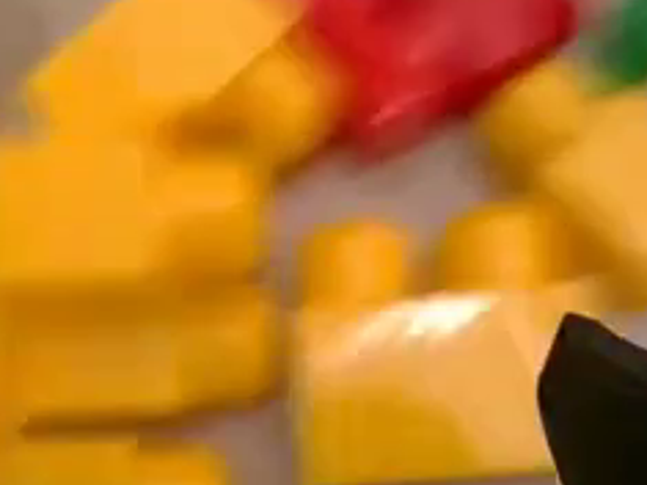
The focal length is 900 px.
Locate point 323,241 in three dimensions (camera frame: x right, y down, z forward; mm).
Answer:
(-1, 0, 207)

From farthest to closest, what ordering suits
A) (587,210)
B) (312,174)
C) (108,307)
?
1. (312,174)
2. (587,210)
3. (108,307)

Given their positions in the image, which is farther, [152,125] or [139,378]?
[152,125]

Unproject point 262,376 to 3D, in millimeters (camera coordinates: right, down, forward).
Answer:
(-14, 30, 204)

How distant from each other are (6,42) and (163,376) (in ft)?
0.390

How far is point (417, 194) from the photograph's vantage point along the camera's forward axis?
0.234 metres

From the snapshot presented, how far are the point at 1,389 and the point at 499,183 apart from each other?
0.420ft

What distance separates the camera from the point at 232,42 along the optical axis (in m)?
0.215

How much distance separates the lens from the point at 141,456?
0.195 m

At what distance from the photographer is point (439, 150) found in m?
0.237

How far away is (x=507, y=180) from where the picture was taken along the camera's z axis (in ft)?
0.729

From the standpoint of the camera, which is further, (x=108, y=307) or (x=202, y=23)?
(x=202, y=23)

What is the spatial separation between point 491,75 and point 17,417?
134mm

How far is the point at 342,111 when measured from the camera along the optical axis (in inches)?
8.64

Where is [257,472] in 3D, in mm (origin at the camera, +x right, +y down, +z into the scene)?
(-17, 56, 219)

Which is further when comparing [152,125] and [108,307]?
[152,125]

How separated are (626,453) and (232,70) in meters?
0.143

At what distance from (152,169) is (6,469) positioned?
7.4cm

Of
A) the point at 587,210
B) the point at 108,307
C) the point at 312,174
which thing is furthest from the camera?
the point at 312,174

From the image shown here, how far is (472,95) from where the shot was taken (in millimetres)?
223

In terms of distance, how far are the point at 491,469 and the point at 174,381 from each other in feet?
0.221

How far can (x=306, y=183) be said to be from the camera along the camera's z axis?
236 mm

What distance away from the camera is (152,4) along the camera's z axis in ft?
0.706
